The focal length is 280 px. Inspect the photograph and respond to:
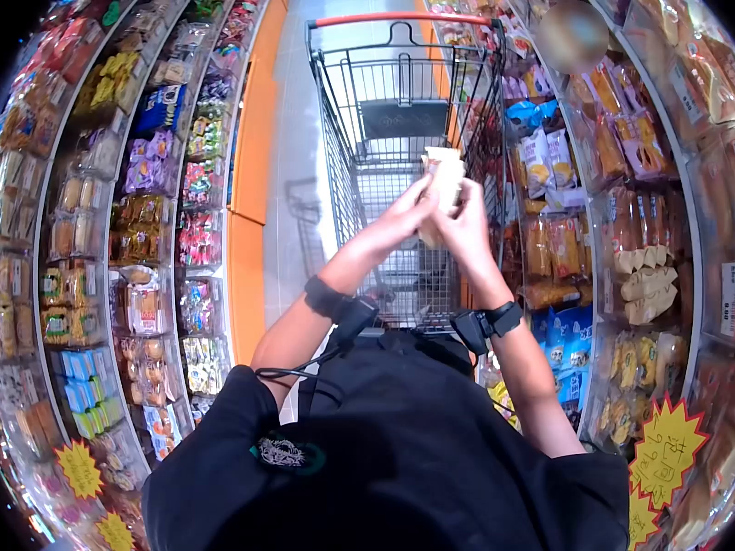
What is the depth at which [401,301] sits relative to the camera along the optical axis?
1469mm

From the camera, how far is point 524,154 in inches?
25.27

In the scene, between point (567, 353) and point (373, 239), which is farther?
point (567, 353)

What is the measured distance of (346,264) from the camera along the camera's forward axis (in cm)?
35.3

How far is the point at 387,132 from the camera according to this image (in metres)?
0.811

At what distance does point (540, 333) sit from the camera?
0.587 metres

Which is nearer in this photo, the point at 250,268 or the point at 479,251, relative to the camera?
the point at 479,251

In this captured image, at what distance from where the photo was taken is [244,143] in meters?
1.195

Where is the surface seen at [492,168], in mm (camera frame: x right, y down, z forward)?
(425, -369, 851)

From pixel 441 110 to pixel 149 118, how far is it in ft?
3.394

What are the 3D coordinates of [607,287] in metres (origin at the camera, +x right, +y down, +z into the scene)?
(0.429, 0.019, 0.371)

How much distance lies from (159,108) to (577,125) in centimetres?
128.3

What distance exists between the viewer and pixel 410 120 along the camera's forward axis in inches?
30.12

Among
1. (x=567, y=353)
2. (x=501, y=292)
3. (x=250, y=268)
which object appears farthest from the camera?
(x=250, y=268)

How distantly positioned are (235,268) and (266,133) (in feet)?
2.584

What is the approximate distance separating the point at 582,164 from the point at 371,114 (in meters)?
0.592

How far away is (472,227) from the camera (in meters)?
0.345

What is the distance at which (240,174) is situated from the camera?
120.4 cm

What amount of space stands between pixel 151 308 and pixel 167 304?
0.268 ft

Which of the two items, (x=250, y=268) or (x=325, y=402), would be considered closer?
(x=325, y=402)

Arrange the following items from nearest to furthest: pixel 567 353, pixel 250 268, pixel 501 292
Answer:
pixel 501 292 < pixel 567 353 < pixel 250 268

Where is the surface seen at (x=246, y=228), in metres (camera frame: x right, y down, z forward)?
(-0.595, -0.233, 1.292)

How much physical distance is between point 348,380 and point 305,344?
80 mm
